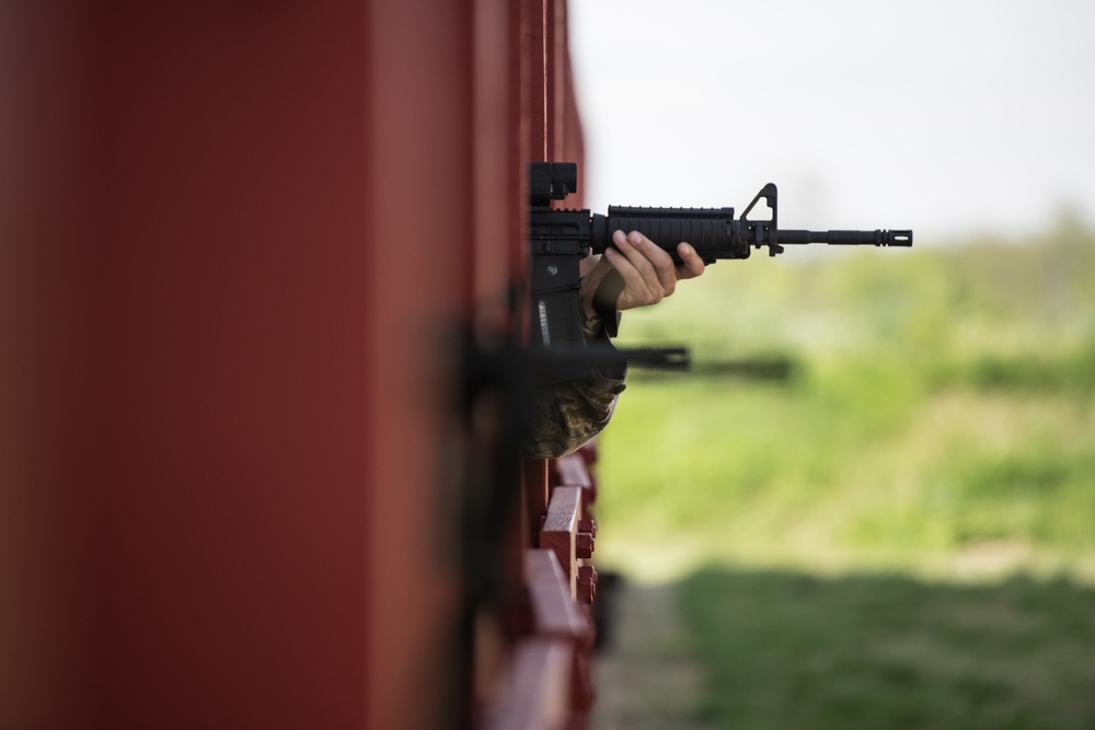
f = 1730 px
Q: How far away does the rifle at pixel [660, 228] sit from the point where this was shot? Answer in a sentence.
A: It's roughly 2.28 metres from the lens.
Q: The rifle barrel at pixel [848, 238] width? Tell me briefly.
A: Around 0.02 metres across.
